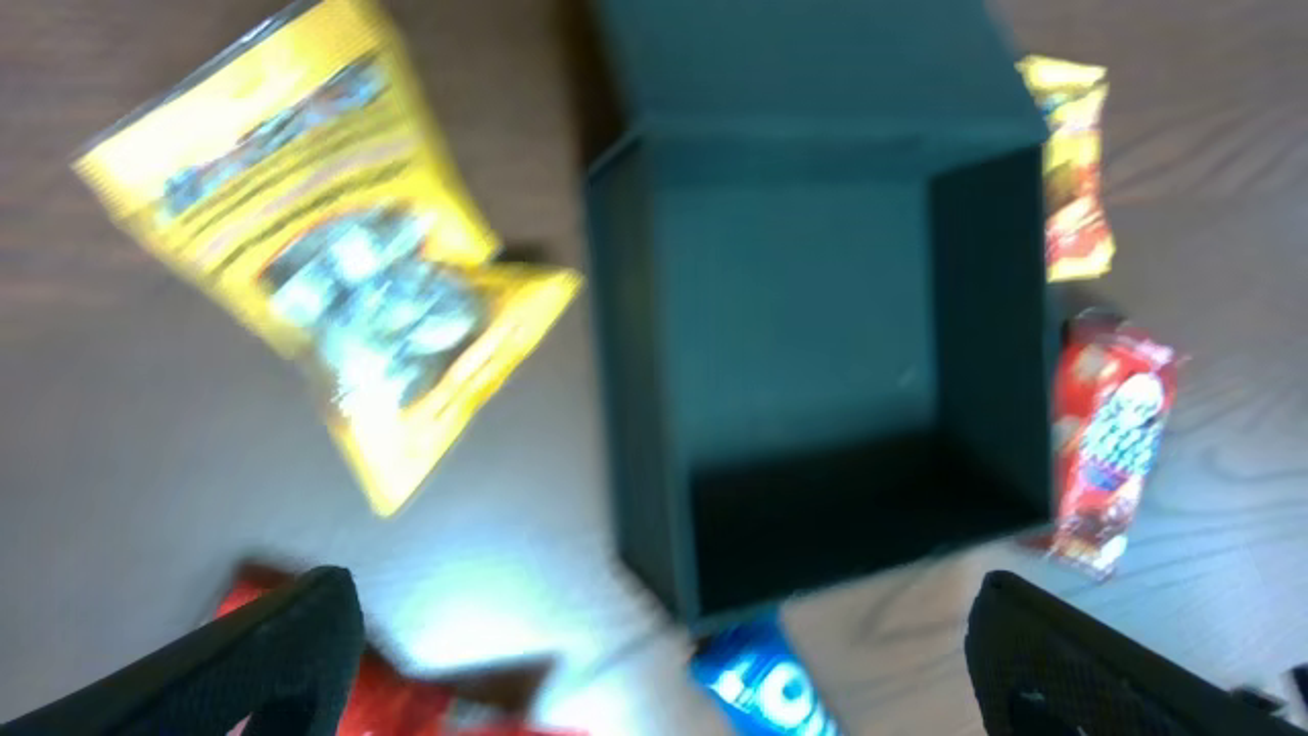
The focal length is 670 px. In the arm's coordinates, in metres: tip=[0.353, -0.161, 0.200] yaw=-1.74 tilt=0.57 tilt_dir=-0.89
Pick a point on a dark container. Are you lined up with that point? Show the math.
Dark container: pixel (814, 211)
Spot straight below the gripper: (470, 427)
Error right in the picture ≈ 0.170 m
Error up in the picture ≈ 0.106 m
Picture right, in the arm's axes = (cos(yaw), sin(yaw)) = (cos(-1.74), sin(-1.74)) = (-0.168, -0.986)
Picture up, in the arm's axes = (-sin(yaw), cos(yaw)) = (0.986, -0.168)
Move = error right × picture right + error up × picture up = 0.170 × (-0.168, -0.986) + 0.106 × (0.986, -0.168) = (0.076, -0.185) m
Target = tip + move = (0.353, -0.161) + (0.076, -0.185) = (0.429, -0.346) m
Distance to move = √(0.076² + (-0.185)²) = 0.200 m
Lined up (within 0.02 m)? 0.200 ≥ 0.02, so no
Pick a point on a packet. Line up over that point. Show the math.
Packet: pixel (274, 174)
Spot straight below the gripper: (470, 427)
Error right in the picture ≈ -0.071 m
Error up in the picture ≈ 0.096 m
Picture right, in the arm's axes = (cos(yaw), sin(yaw)) = (cos(-1.74), sin(-1.74)) = (-0.168, -0.986)
Picture up, in the arm's axes = (-sin(yaw), cos(yaw)) = (0.986, -0.168)
Move = error right × picture right + error up × picture up = -0.071 × (-0.168, -0.986) + 0.096 × (0.986, -0.168) = (0.107, 0.054) m
Target = tip + move = (0.353, -0.161) + (0.107, 0.054) = (0.460, -0.107) m
Distance to move = √(0.107² + 0.054²) = 0.120 m
Lined up before the move (within 0.02 m)? 0.120 ≥ 0.02, so no
